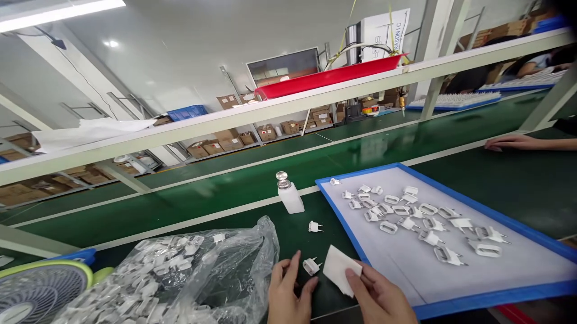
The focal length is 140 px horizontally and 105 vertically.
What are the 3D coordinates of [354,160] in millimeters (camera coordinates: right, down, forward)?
(942, -6, 1952)

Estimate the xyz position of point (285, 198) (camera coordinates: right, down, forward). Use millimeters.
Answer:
(-2, 156, 438)

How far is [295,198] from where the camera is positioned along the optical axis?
1.462 ft

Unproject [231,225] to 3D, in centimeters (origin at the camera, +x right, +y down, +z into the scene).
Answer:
(-20.7, 32.4, 53.0)

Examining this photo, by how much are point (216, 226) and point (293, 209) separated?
1.044 feet

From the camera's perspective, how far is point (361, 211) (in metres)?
0.42

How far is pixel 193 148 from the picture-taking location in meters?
3.31

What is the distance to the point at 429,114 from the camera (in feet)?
3.15

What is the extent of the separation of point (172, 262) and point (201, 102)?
3.51 metres

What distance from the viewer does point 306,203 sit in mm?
524

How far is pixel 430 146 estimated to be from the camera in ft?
4.08

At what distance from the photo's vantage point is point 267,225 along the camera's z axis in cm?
36.5

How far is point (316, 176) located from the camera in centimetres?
144.1

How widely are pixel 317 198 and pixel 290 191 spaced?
0.525 feet

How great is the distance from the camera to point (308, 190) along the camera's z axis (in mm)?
554
